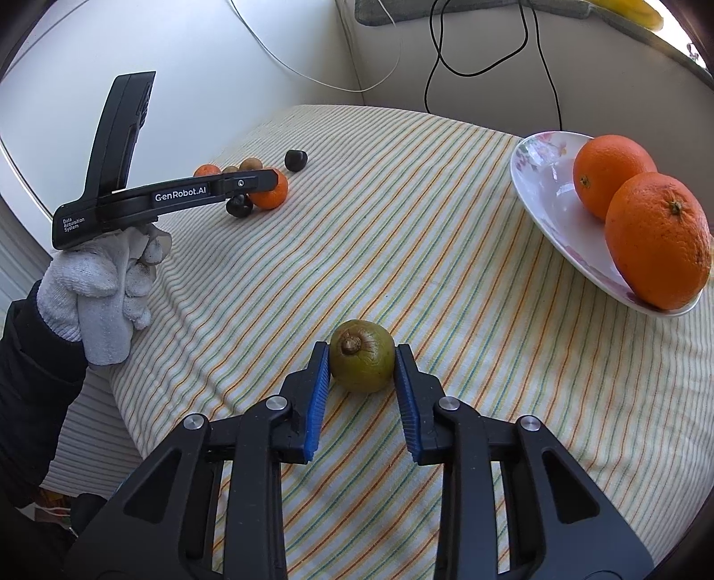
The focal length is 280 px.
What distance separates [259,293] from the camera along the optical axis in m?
0.18

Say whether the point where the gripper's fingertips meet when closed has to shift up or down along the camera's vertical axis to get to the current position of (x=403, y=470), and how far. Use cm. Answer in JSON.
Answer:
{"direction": "down", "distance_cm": 4.7}

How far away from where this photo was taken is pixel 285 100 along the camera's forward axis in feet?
1.33

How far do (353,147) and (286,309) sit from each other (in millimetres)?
187

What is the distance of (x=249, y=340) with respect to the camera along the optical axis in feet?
0.51

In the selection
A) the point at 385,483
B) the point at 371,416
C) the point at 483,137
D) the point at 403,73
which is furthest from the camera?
the point at 403,73

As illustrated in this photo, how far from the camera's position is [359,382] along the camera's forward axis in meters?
0.11

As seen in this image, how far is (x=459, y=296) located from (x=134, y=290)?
218mm

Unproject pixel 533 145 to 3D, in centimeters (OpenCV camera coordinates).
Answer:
(13.6, -10.6, 16.3)

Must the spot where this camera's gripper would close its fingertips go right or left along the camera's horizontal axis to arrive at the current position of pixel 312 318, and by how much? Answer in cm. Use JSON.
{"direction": "left", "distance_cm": 2.7}

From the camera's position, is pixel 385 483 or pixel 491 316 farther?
pixel 491 316

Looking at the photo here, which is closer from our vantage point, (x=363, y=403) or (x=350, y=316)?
(x=363, y=403)

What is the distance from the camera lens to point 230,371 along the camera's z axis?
0.15 meters

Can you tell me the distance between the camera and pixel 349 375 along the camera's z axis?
4.38 inches

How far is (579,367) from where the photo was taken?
0.337 ft

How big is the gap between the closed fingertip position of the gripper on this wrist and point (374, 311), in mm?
30

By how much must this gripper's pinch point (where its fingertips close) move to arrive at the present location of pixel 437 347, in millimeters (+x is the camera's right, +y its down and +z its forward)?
(38, -4, 1)

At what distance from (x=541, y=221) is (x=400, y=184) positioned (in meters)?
0.12

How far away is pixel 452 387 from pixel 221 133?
0.46 metres

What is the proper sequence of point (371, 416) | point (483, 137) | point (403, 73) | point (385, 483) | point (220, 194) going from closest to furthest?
point (385, 483)
point (371, 416)
point (220, 194)
point (483, 137)
point (403, 73)

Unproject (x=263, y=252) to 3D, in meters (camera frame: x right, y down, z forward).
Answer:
(-0.072, -0.022, 0.200)

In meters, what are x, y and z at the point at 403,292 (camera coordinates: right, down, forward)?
(0.026, 0.006, 0.155)

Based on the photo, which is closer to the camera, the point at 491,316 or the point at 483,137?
the point at 491,316

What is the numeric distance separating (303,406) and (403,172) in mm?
199

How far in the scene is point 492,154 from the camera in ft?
0.69

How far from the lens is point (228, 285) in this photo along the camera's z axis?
188mm

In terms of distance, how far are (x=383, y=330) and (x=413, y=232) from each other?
0.08 metres
